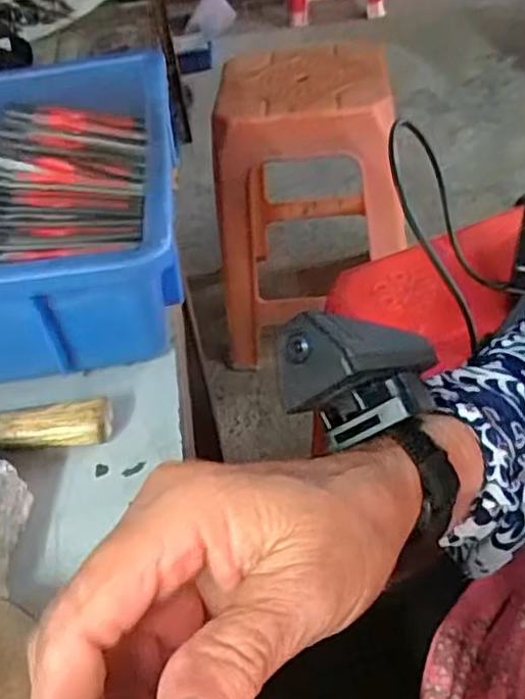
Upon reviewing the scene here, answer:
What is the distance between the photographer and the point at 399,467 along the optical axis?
0.227 m

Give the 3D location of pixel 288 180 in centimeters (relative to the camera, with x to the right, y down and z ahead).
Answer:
(6.9, -43.8, 184.1)

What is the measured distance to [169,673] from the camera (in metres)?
0.156

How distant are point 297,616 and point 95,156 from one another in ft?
1.316

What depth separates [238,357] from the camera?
136.8 centimetres

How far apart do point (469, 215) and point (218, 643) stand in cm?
167.1

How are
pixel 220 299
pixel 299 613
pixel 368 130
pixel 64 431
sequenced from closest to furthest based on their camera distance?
pixel 299 613, pixel 64 431, pixel 368 130, pixel 220 299

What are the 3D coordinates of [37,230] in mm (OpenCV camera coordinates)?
(-143, -75, 452)

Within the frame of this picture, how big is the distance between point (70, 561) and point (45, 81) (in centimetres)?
40.1

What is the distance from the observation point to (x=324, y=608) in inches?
6.90

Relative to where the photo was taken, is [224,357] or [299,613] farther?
[224,357]

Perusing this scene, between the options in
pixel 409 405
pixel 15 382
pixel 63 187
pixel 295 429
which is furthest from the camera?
pixel 295 429

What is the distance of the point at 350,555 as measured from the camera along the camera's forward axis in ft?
0.617

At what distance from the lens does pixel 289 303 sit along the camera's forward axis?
4.370 feet

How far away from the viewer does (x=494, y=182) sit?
184.3cm

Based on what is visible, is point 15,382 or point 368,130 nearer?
point 15,382

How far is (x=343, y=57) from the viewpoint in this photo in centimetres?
128.3

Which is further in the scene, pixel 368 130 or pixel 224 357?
pixel 224 357

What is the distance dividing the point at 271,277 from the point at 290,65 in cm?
52.0

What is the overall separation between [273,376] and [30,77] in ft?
2.863

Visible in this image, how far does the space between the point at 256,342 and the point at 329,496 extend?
1.177 meters

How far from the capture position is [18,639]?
255 millimetres

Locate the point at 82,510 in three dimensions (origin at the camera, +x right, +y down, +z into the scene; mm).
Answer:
(-83, 75, 319)
